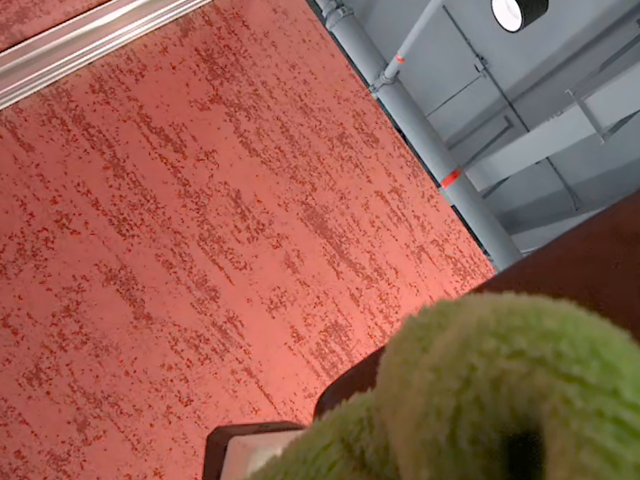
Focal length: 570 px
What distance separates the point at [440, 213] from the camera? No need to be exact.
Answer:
73 cm
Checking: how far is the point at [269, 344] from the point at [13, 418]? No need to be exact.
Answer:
23 cm
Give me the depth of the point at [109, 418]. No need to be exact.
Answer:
66 cm
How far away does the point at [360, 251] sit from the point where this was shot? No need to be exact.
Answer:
71 cm
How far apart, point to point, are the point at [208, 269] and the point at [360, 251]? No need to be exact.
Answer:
17 cm
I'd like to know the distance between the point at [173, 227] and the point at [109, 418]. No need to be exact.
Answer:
18 cm
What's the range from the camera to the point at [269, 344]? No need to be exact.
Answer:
69 cm
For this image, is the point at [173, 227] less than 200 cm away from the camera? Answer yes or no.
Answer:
Yes
